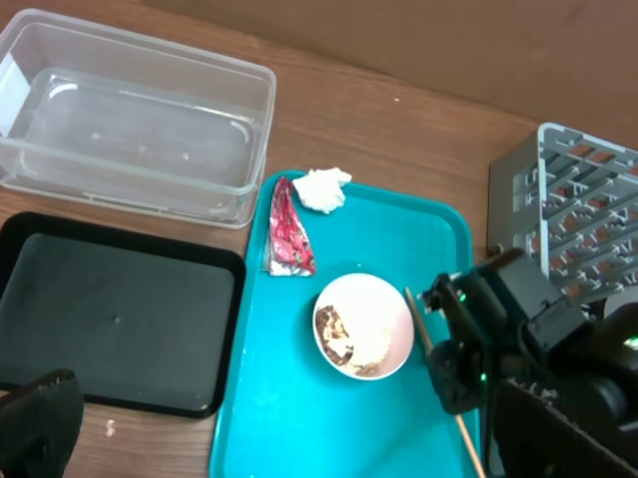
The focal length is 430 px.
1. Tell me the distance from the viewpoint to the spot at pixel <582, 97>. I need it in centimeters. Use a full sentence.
The z-distance from the camera to the spot at pixel <582, 97> is 71.4 cm.
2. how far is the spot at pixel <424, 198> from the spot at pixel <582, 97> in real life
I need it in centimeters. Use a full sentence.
The distance separating the spot at pixel <582, 97> and the spot at pixel <424, 198> is roughly 32.0 cm.
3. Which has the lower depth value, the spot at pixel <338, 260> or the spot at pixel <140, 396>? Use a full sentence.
Looking at the spot at pixel <338, 260> and the spot at pixel <140, 396>, the camera sits closer to the spot at pixel <140, 396>.
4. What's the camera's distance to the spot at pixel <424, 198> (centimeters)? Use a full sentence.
In camera coordinates, the spot at pixel <424, 198> has a depth of 64.7 cm.
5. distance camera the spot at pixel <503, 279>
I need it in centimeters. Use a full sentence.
The spot at pixel <503, 279> appears at a camera distance of 33.9 cm.
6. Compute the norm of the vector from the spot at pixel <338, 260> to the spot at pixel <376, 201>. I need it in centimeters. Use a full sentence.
The Euclidean distance from the spot at pixel <338, 260> to the spot at pixel <376, 201> measures 11.2 cm.
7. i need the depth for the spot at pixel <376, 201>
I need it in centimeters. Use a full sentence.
The camera is separated from the spot at pixel <376, 201> by 61.8 cm.
